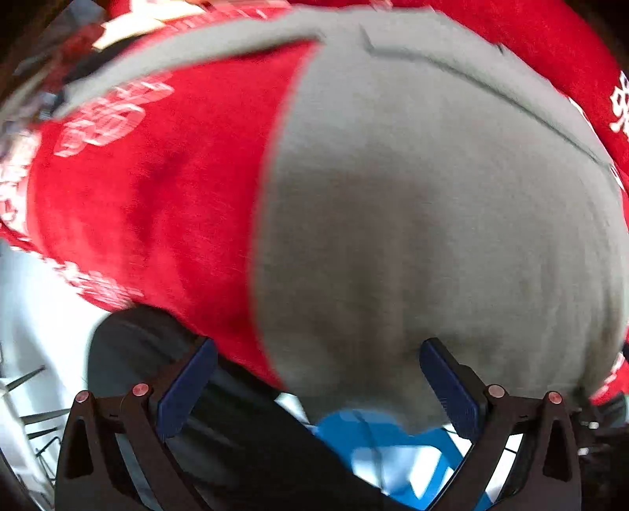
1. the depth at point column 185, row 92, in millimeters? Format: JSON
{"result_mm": 143}
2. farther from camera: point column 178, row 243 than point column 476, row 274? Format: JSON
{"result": true}
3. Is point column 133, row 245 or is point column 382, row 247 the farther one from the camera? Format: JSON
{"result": "point column 133, row 245"}
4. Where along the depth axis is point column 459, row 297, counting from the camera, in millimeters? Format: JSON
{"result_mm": 109}
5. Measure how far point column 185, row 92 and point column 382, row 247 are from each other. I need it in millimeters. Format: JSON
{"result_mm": 200}
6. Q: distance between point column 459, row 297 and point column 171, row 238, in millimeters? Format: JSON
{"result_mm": 168}
